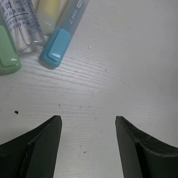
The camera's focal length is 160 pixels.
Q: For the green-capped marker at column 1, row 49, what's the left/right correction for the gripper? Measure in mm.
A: 86 millimetres left
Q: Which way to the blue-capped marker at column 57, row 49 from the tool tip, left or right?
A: left
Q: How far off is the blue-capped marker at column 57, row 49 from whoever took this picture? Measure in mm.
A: ~190 millimetres
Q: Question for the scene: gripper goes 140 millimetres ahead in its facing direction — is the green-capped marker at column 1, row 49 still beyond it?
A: nope
